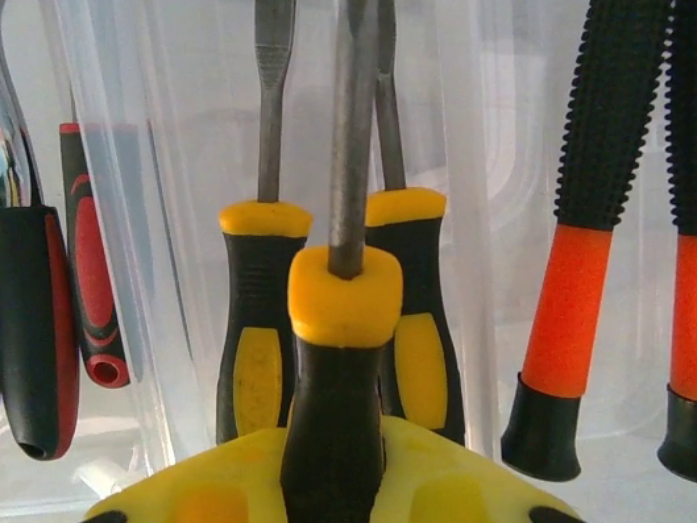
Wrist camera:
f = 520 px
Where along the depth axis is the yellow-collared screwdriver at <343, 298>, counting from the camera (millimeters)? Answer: 71 mm.
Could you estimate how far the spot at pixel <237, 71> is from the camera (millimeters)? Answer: 198 mm.
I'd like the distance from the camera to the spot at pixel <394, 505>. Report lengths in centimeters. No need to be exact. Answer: 6 cm.
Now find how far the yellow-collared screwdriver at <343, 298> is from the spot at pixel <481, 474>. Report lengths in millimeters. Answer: 31 mm.
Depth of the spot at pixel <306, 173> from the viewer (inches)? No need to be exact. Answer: 8 in.
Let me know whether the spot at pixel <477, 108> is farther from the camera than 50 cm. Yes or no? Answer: No.
